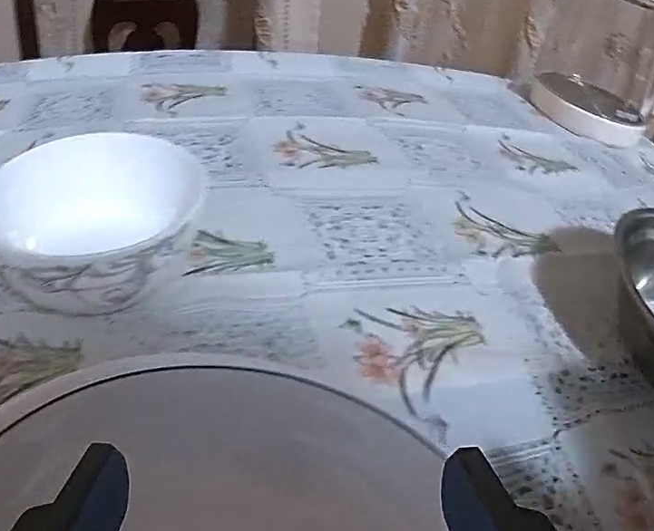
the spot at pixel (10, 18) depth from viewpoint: 0.666 meters
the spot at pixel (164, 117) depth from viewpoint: 0.431 meters
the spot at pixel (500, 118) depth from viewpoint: 0.542 meters
